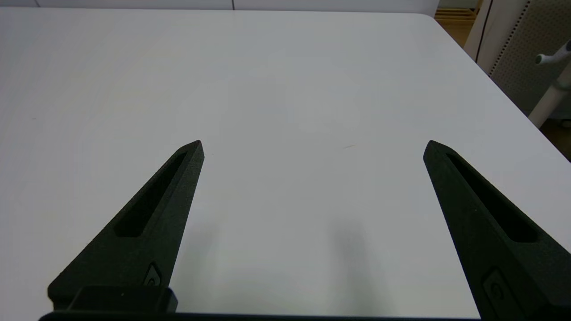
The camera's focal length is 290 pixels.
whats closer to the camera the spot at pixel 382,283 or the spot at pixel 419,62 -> spot at pixel 382,283
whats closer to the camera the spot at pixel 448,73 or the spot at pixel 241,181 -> spot at pixel 241,181
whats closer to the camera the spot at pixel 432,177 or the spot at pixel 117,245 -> spot at pixel 117,245
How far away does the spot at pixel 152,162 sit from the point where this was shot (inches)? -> 10.8
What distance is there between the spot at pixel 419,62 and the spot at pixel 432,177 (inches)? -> 14.0
